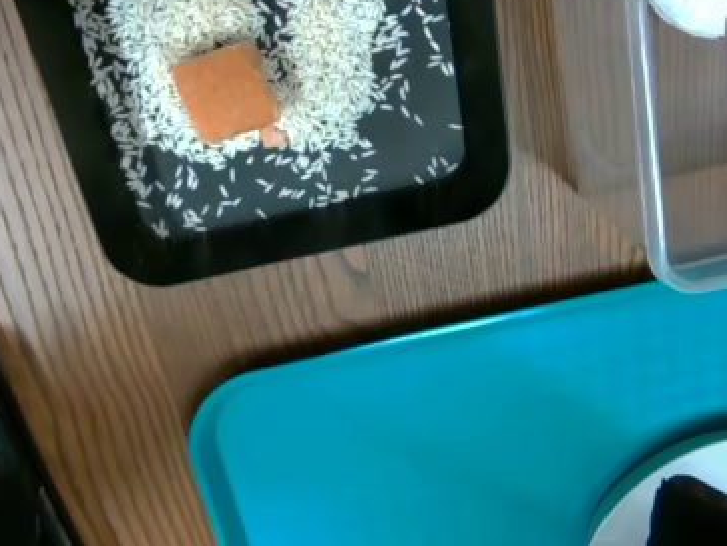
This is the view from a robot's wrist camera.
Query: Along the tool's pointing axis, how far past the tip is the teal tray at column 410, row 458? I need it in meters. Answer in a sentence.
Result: The fingertips would draw even with the teal tray at column 410, row 458 after a forward move of 0.232 m.
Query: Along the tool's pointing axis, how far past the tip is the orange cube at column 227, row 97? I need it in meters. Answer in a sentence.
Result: The fingertips would draw even with the orange cube at column 227, row 97 after a forward move of 0.215 m.
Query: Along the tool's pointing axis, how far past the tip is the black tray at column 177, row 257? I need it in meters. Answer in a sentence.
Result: The fingertips would draw even with the black tray at column 177, row 257 after a forward move of 0.223 m.
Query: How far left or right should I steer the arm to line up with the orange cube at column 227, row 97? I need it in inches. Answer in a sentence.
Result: The left-right offset of the orange cube at column 227, row 97 with respect to the end effector is 2.0 in left.
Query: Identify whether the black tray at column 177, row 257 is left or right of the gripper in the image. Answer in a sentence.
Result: Horizontally, the black tray at column 177, row 257 is offset from the gripper to the left.
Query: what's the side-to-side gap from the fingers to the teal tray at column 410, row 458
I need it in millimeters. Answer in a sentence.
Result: To be in line with the teal tray at column 410, row 458, the fingertips should slide 40 mm right.
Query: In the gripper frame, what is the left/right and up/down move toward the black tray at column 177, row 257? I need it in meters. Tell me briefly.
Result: Move 0.082 m left and 0.066 m down.
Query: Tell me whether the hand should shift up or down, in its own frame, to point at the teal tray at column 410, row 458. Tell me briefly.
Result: The gripper should go down.
